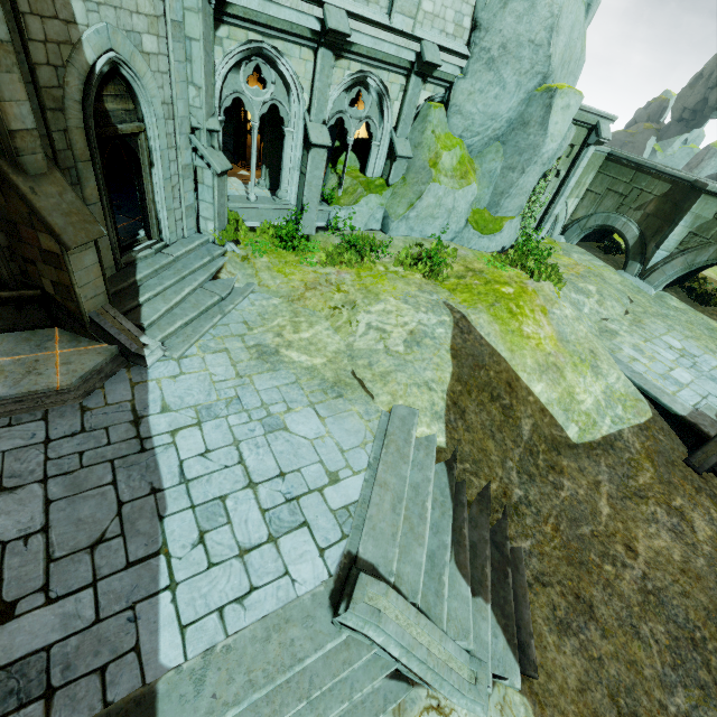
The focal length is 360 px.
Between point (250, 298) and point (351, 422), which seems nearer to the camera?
point (351, 422)

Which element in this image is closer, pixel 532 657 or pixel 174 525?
pixel 174 525

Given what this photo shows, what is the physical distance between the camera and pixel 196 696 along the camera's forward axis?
3.98m

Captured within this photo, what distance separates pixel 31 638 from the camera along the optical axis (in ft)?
13.2

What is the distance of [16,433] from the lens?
18.7 feet

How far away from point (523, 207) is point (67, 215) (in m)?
14.1

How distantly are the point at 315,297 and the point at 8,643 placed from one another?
8.54m

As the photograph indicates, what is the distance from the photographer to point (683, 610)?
7102mm

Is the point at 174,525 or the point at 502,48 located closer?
the point at 174,525

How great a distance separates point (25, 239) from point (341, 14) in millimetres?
8846

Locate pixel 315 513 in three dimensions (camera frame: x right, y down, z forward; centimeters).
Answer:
(-70, 252, 583)

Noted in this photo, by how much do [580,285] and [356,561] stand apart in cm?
1578

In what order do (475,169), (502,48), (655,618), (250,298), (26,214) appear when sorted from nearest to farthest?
(26,214) < (655,618) < (250,298) < (502,48) < (475,169)

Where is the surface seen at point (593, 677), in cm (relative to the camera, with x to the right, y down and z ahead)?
(391, 531, 598)

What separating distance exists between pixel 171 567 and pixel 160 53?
963cm

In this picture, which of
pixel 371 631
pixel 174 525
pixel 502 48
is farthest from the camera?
pixel 502 48

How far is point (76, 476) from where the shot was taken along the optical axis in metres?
5.41

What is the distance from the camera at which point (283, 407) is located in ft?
24.1

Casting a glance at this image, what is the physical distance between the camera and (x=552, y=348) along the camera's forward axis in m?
11.1

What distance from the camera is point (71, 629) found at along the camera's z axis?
416cm

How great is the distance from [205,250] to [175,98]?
11.6 ft

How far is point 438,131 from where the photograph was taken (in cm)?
1235

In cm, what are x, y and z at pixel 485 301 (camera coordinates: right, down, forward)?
(393, -175, 1107)
